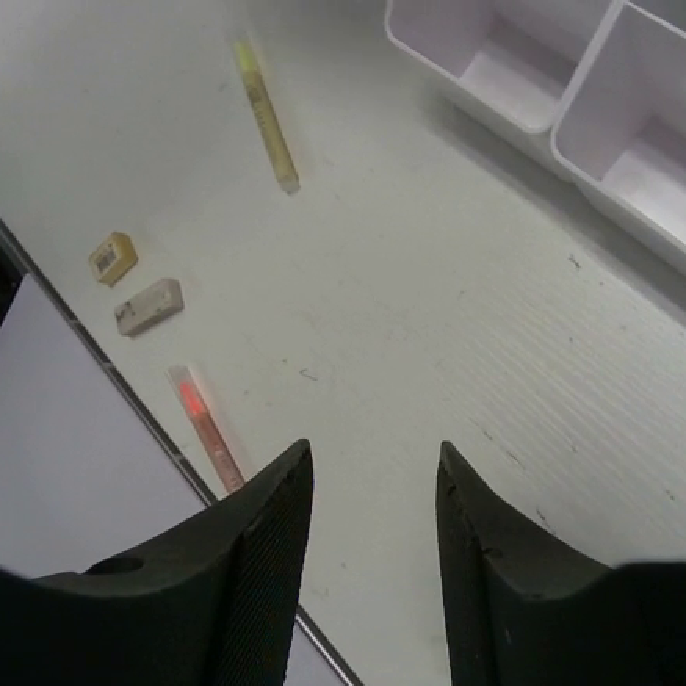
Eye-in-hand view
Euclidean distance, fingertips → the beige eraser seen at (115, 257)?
~35.7 centimeters.
